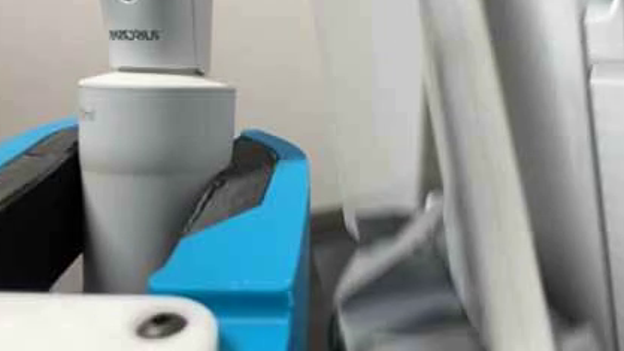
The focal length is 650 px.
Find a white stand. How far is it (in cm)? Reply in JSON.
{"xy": [157, 132], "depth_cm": 10.7}
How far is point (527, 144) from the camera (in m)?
0.275
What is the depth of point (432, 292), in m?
0.272
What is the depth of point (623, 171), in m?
0.225
